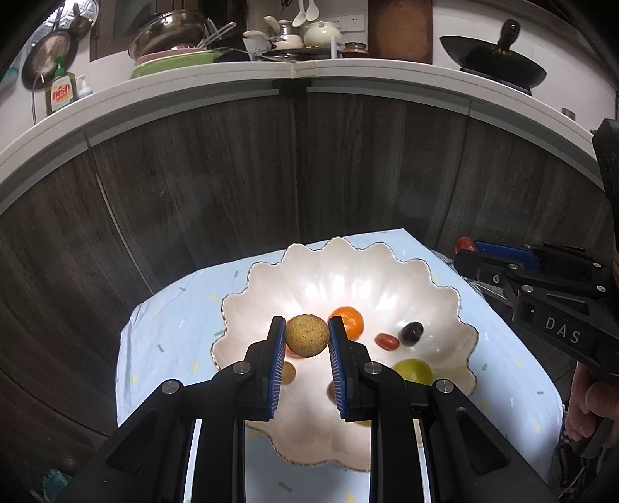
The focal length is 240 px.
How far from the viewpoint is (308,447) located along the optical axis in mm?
160

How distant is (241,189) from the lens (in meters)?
0.475

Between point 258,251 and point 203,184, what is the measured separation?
24.9 cm

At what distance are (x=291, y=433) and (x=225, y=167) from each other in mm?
441

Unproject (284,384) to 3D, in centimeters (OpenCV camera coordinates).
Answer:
(-2.4, 13.4, 23.7)

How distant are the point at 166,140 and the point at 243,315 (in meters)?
0.300

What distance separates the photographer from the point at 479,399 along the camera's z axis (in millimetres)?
200

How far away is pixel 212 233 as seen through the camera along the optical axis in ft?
1.509

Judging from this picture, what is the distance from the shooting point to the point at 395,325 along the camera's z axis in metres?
0.294

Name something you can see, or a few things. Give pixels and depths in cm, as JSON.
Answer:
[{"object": "round tan fruit", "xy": [307, 334], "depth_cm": 10.8}, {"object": "small red fruit", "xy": [387, 341], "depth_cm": 26.3}, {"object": "dark purple fruit", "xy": [412, 332], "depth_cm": 25.9}, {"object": "scalloped white bowl", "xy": [348, 266], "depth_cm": 33.0}, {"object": "pale blue patterned cloth", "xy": [174, 321], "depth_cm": 30.3}, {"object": "yellow-green fruit", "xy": [413, 370], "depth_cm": 20.2}]

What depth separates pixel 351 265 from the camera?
0.330 meters

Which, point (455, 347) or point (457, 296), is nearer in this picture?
point (455, 347)

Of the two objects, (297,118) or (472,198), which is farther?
(297,118)

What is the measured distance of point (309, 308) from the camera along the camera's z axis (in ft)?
1.041

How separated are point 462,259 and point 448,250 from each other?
14.56 inches

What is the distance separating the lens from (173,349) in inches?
10.54

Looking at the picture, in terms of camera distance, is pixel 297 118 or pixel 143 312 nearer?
pixel 143 312

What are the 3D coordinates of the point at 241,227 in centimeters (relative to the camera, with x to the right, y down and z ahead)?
(-14.7, -8.0, 52.2)
